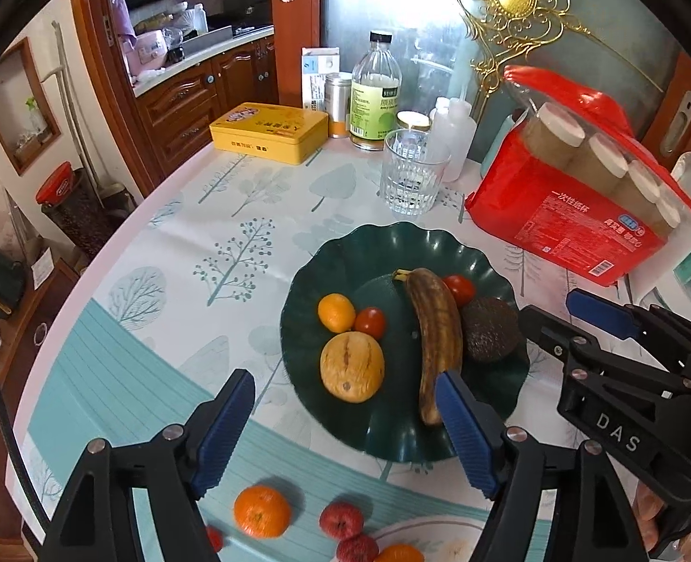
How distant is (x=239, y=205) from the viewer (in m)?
0.36

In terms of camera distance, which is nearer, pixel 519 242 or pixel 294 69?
pixel 519 242

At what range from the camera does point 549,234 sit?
0.986 feet

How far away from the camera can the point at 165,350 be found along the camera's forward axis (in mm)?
251

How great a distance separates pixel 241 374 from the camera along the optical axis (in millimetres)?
106

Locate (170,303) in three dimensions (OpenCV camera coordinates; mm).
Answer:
(-193, 22, 280)

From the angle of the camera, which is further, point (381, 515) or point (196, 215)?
point (196, 215)

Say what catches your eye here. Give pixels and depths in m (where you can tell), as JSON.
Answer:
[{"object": "dining table", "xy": [163, 280], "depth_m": 0.295}, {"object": "yellow tin", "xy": [270, 131], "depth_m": 0.383}, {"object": "drinking glass", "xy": [412, 171]}, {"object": "vinegar bottle", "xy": [375, 93], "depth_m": 0.351}]

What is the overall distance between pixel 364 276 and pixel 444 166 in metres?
0.16

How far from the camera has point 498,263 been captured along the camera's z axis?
33.2 centimetres

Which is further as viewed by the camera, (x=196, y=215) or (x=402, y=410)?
(x=196, y=215)

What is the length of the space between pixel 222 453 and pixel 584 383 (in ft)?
0.41

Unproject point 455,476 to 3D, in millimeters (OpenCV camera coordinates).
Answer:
(99, 171, 203)

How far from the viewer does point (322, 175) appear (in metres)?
0.40

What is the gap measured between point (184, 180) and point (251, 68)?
4.528ft

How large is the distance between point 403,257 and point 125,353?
0.33 meters

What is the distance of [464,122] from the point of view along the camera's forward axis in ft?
1.08

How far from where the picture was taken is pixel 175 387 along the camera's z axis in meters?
0.23
